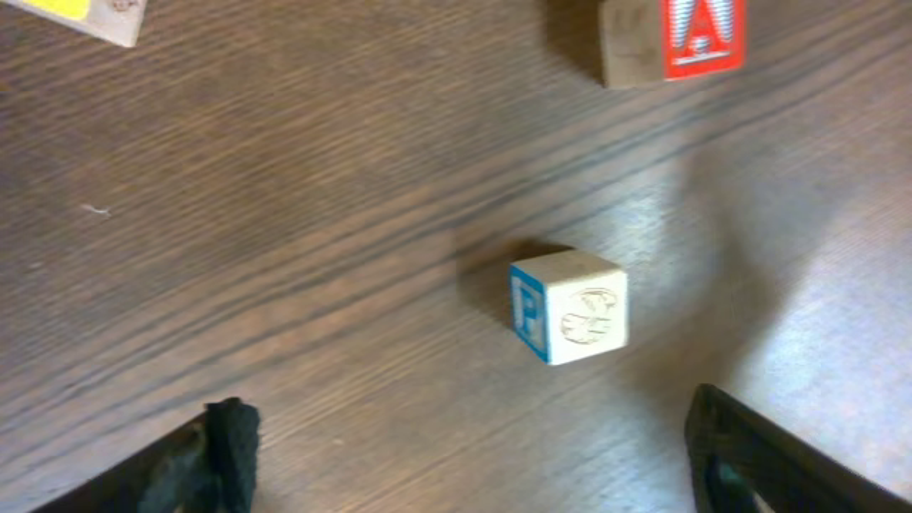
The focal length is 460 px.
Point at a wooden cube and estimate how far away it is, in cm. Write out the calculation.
Position in the image: (673, 40)
Endpoints: (602, 44), (744, 44)
Span in pixels = 744 - 602 = 142 px
Real span ~ 4.5 cm
Depth = focal length * real span / span in pixels = 460 * 4.5 / 142 = 14.6 cm
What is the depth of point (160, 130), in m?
0.135
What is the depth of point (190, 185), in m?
0.140
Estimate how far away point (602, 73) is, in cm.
16.9
